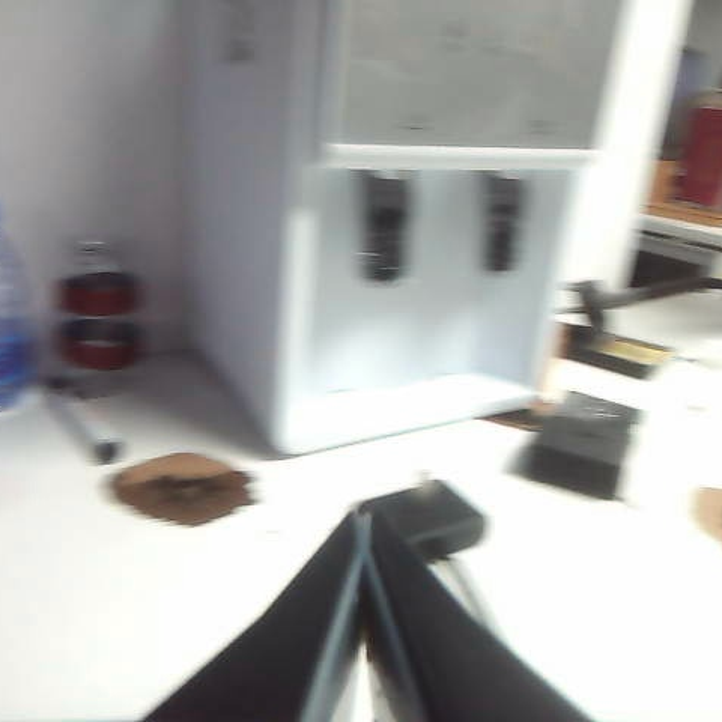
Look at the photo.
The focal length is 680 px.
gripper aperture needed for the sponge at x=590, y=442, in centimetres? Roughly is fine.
6 cm

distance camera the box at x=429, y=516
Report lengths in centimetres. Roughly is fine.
41 cm

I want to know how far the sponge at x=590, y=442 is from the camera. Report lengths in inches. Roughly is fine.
19 in

